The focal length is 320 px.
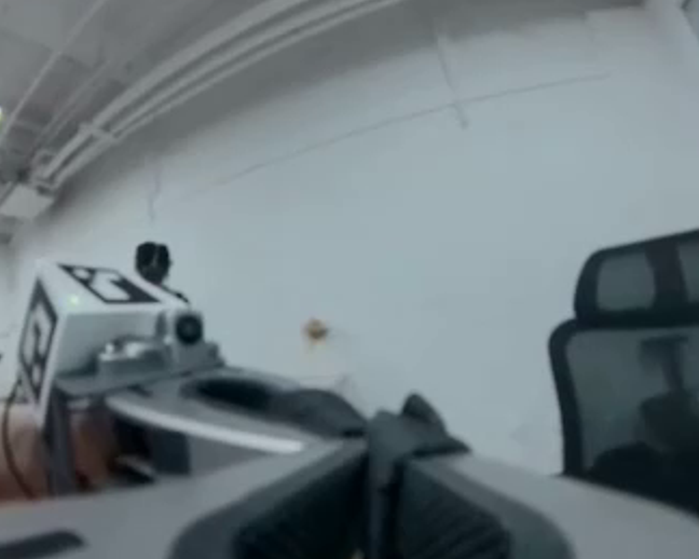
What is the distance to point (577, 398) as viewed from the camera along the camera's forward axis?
1.979 feet

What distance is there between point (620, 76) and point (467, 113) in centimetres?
90.9

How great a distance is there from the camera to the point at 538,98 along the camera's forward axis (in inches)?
57.10

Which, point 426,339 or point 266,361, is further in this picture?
point 266,361

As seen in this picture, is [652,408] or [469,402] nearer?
[652,408]

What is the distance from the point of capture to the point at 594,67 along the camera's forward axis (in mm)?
1322

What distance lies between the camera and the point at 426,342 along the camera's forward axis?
64.14 inches

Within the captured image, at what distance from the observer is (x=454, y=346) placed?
1574mm

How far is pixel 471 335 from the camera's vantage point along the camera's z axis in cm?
154.3

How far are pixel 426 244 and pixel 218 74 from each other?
171.6 cm

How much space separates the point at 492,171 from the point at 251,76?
191.2cm

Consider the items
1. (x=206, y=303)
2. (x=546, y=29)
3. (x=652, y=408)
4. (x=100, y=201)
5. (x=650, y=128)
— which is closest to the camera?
(x=652, y=408)

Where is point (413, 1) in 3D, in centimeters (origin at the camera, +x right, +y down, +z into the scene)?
(39.0, -186.3, 175.9)

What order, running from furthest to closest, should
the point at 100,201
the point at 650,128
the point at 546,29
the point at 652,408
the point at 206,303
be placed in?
the point at 100,201, the point at 206,303, the point at 546,29, the point at 650,128, the point at 652,408

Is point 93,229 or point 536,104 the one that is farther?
point 93,229

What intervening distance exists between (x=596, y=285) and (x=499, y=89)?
148.9 cm

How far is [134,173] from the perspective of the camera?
271.9cm

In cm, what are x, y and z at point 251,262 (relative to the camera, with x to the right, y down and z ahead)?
(-63.9, -11.3, 208.0)

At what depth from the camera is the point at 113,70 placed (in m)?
2.124

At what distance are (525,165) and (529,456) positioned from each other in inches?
59.43

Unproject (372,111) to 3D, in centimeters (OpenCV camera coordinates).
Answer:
(12.5, -100.8, 181.9)

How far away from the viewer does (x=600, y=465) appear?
503mm

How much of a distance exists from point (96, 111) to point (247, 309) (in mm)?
2669
